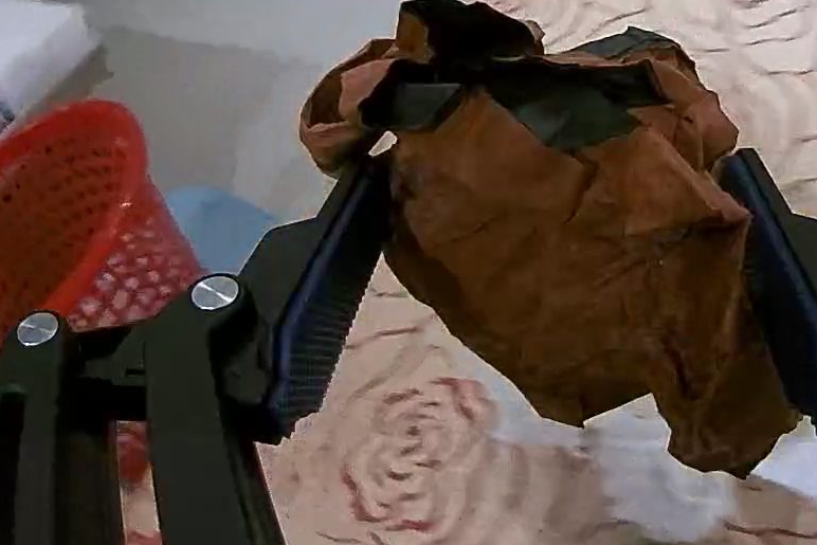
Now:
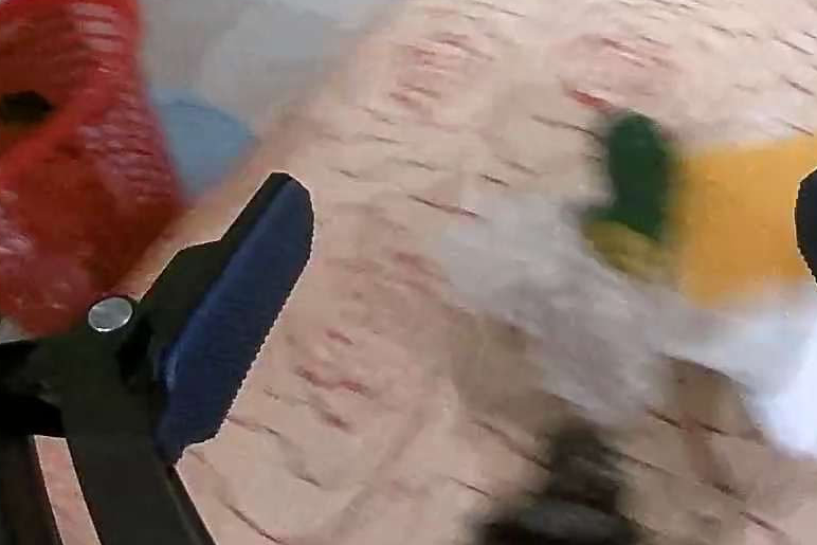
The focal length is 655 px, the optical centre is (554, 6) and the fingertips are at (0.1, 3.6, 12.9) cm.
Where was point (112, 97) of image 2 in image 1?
[123, 231]
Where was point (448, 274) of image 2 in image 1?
[499, 398]
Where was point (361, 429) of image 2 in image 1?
out of view
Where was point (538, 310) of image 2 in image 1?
[593, 431]
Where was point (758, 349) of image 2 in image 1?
out of view
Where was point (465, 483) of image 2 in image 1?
out of view
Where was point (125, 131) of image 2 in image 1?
[141, 265]
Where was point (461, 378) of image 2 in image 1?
[522, 506]
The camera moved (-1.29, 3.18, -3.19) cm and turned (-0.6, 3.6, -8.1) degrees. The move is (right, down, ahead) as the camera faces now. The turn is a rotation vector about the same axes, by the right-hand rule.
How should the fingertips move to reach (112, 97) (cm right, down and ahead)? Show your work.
Same point in image 1: (123, 231)
Lens distortion: too large to triangulate
Depth by eye: about 24.5 cm
Right of the camera: about -20.0 cm
Down from the camera: about 4.1 cm
Offset = (right, down, depth) - fingertips = (-20.0, 4.1, 24.5) - (0.1, 3.6, 12.9) = (-20.1, 0.5, 11.6) cm
Between the fingers? no
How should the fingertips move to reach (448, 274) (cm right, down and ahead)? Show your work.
Same point in image 1: (499, 398)
Lens distortion: too large to triangulate
Depth by eye: about 25.0 cm
Right of the camera: about -4.3 cm
Down from the camera: about 11.0 cm
Offset = (right, down, depth) - fingertips = (-4.3, 11.0, 25.0) - (0.1, 3.6, 12.9) = (-4.4, 7.4, 12.1) cm
Between the fingers? no
